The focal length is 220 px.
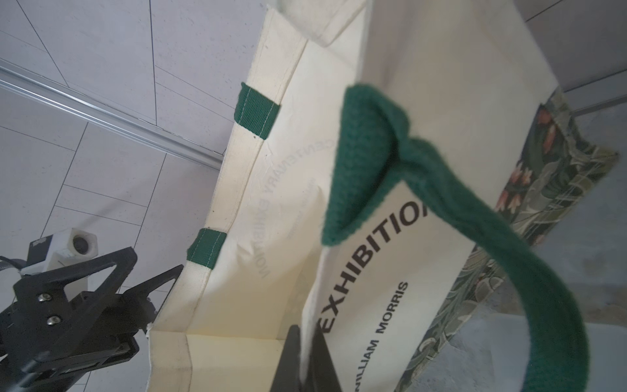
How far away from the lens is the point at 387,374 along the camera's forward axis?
0.148 metres

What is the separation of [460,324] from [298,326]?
14.8cm

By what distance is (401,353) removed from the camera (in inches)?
5.80

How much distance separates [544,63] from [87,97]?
63.5 cm

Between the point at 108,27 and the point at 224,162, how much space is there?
24.8 cm

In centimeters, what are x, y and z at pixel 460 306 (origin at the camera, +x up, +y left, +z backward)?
(-6.9, -11.2, -15.8)

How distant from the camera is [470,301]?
161mm

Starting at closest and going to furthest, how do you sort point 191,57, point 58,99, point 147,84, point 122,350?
1. point 122,350
2. point 191,57
3. point 147,84
4. point 58,99

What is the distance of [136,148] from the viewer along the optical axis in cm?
46.4

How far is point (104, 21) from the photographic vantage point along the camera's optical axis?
0.275m

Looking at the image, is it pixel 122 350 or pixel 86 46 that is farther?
pixel 86 46

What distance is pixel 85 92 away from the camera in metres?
0.408

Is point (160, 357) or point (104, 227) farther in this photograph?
point (104, 227)

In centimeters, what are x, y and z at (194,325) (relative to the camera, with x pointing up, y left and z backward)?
(-11.5, 11.4, -22.3)

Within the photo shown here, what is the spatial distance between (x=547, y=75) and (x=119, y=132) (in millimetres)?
617

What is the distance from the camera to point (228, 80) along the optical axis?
322mm

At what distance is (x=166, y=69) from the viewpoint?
324 mm

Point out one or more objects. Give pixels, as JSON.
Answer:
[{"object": "green handle", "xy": [373, 153]}]
